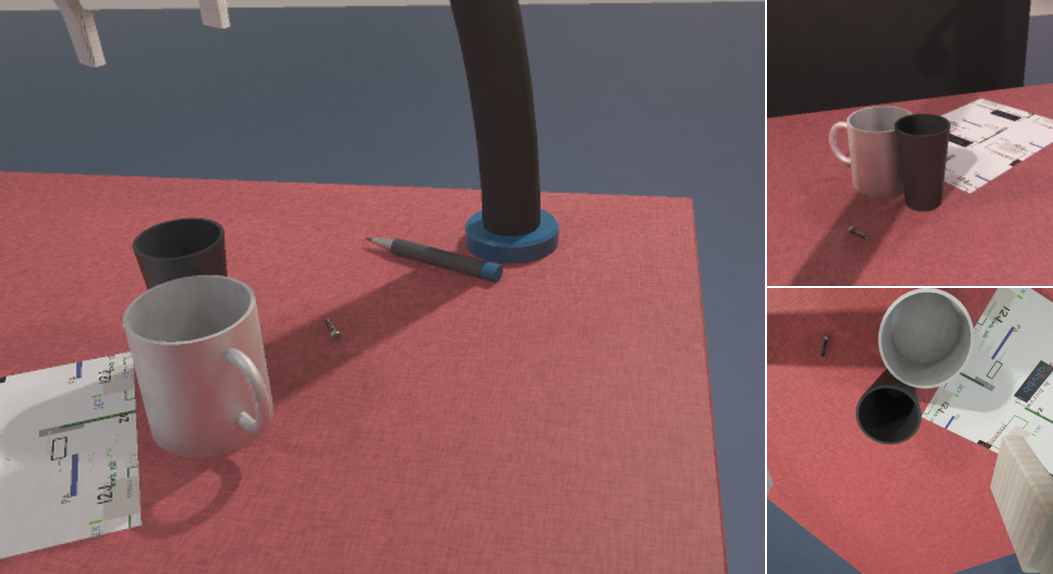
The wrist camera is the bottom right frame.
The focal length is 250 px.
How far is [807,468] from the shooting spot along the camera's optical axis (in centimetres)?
44.0

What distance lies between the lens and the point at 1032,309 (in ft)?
0.99

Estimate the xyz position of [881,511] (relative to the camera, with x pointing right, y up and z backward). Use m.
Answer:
(-0.057, -0.160, -0.488)

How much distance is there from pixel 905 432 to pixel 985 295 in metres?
0.19

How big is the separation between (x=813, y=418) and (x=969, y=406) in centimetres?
24.3

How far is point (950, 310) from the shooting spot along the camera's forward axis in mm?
304

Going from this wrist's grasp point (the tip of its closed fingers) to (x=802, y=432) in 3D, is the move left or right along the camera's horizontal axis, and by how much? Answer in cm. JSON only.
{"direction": "left", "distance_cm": 16.6}

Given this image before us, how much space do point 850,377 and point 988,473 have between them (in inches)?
11.04

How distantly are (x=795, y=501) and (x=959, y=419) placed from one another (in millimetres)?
351

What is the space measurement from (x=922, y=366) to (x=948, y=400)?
0.07 metres

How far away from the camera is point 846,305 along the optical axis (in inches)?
12.16

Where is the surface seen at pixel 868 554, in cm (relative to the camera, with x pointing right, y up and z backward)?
(-9.5, -27.9, -55.8)

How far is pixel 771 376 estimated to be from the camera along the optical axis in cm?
35.8

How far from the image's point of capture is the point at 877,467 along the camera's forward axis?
434mm

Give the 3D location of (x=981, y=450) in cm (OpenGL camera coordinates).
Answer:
(11.8, -3.2, -40.8)

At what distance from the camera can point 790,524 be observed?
1702mm

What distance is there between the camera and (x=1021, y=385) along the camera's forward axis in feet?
1.15

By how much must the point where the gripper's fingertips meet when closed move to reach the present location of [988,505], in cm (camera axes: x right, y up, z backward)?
(15.9, -13.1, -38.4)

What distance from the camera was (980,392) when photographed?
358 mm

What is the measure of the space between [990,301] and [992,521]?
392 mm

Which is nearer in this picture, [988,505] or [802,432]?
[802,432]
